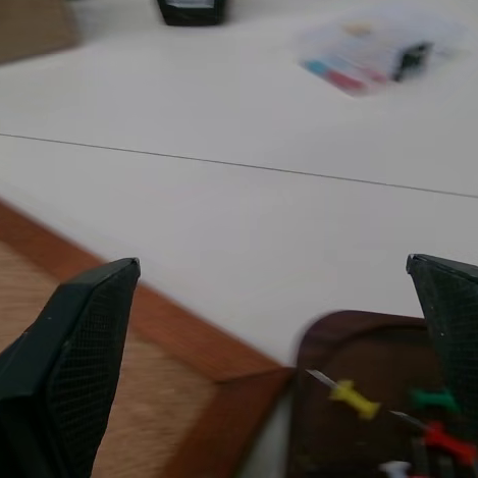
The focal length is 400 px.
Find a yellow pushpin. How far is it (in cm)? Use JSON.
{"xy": [342, 391], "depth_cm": 13.3}
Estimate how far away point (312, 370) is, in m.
0.140
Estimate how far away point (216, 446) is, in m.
0.125
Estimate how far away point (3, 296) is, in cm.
16.3
